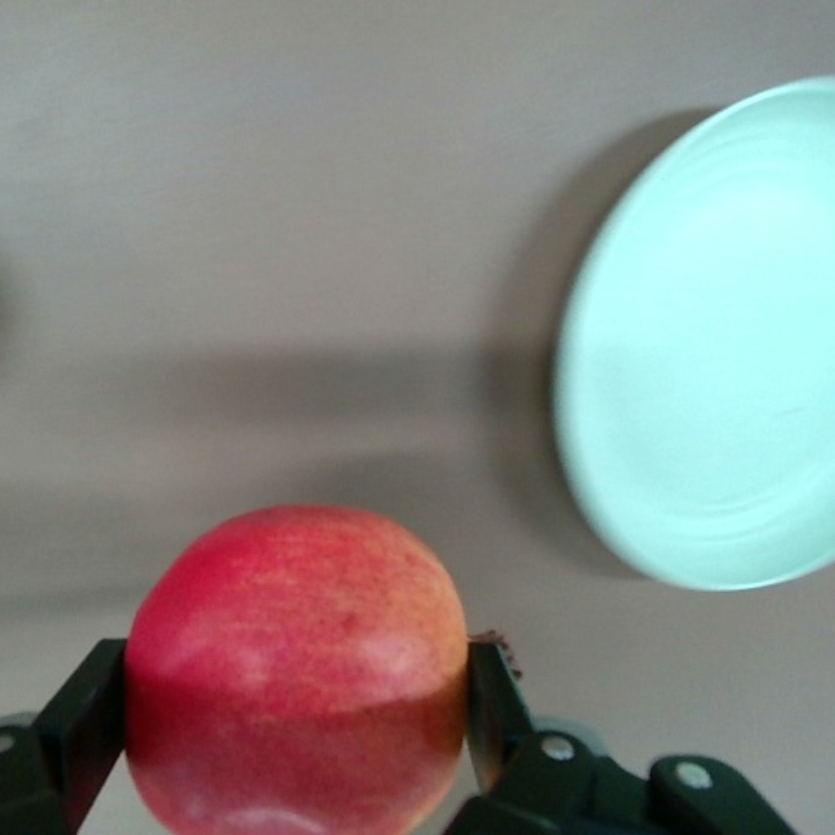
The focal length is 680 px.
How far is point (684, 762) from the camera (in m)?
0.103
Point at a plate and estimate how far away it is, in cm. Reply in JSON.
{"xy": [729, 369], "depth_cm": 31.9}
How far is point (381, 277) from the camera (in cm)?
27.3
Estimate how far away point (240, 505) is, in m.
0.282
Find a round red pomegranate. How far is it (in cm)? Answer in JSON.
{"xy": [296, 660], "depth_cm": 12.8}
